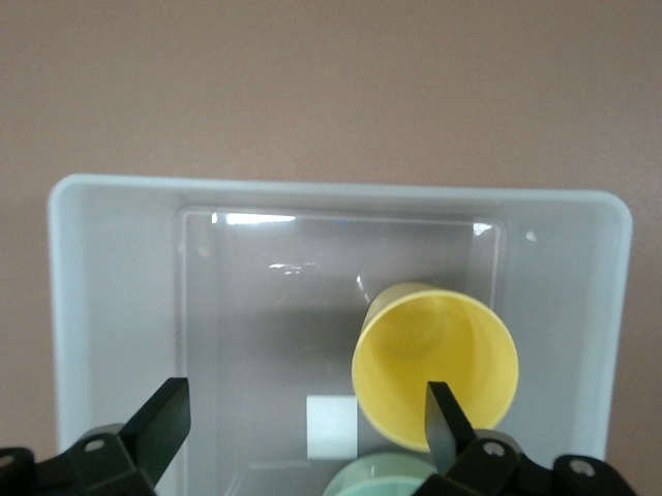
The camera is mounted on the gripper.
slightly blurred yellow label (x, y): not in this picture
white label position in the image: (x=331, y=424)
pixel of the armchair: not in frame
